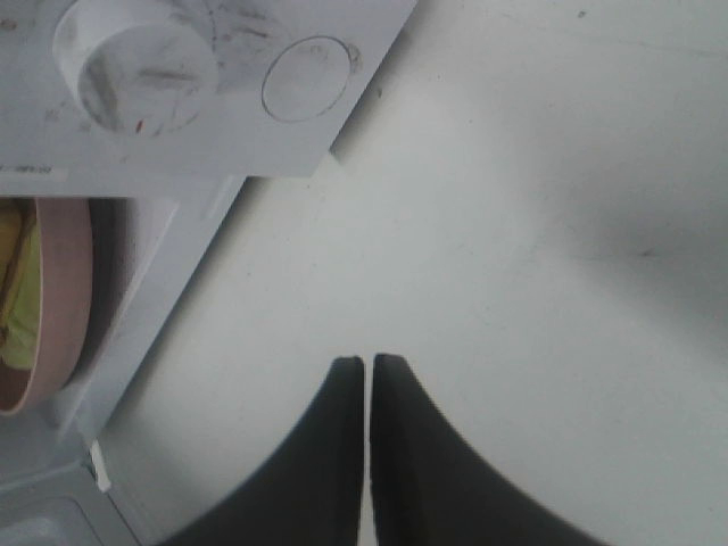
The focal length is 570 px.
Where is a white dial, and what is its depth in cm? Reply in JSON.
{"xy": [138, 51], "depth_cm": 13.8}
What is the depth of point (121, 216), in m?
0.296
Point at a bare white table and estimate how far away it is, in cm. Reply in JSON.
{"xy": [547, 283], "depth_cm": 19.4}
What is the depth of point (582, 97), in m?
0.181
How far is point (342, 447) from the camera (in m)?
0.082
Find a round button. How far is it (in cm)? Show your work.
Position in the image: (305, 77)
Edges: (270, 116), (342, 44)
Span in the image = sqrt((342 - 270)**2 + (116 - 44)**2) = 102 px
Actual span ~ 3.5 cm
Depth = focal length * actual span / span in the image = 570 * 3.5 / 102 = 19.6 cm
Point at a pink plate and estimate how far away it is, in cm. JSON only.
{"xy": [68, 296], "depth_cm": 28.3}
